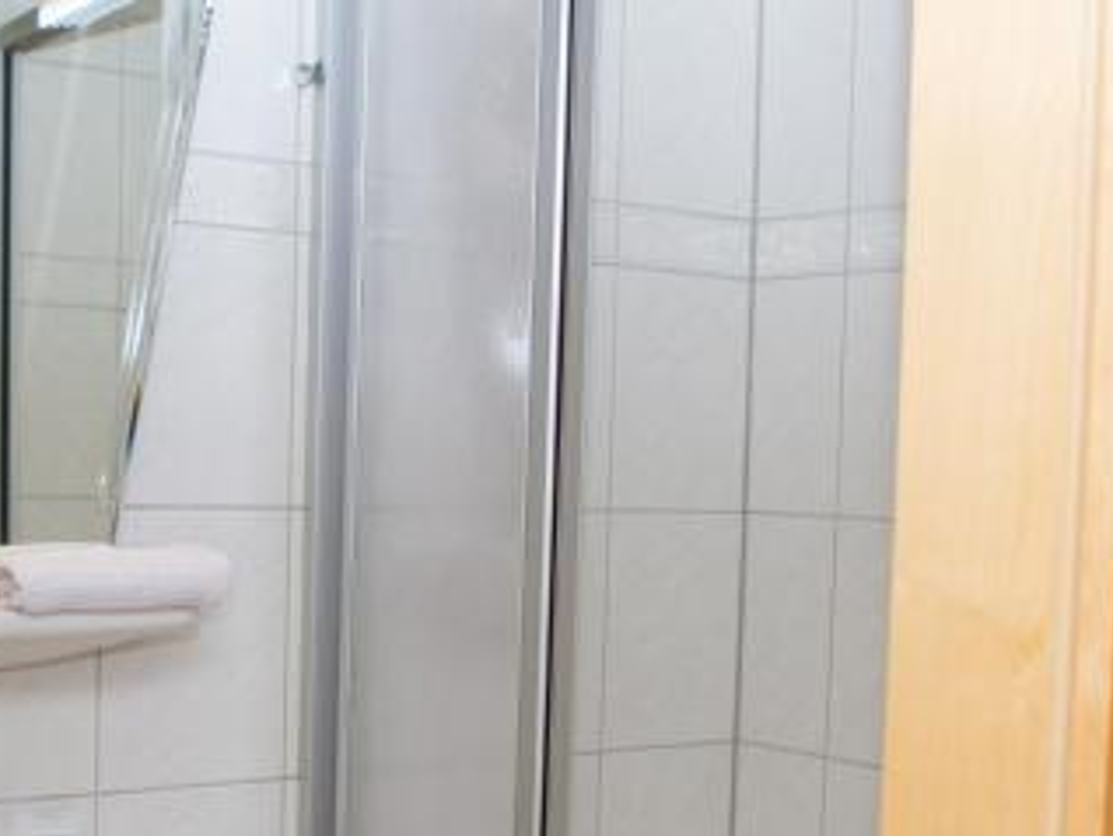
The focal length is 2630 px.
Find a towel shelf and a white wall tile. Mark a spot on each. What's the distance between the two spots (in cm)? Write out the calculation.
Towel shelf: pixel (22, 638), depth ≈ 191.0 cm
White wall tile: pixel (204, 669), depth ≈ 208.0 cm
Difference in the image plane ≈ 11.9 cm
Depth difference = 208.0 - 191.0 = 17.0 cm
Straight-line distance = sqrt(difference in the image plane^2 + depth difference^2) = sqrt(11.9^2 + 17.0^2) = 20.8 cm
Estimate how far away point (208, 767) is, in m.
2.091
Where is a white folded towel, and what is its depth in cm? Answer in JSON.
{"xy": [96, 578], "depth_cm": 192.2}
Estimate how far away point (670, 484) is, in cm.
167.9
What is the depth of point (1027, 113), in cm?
133.7
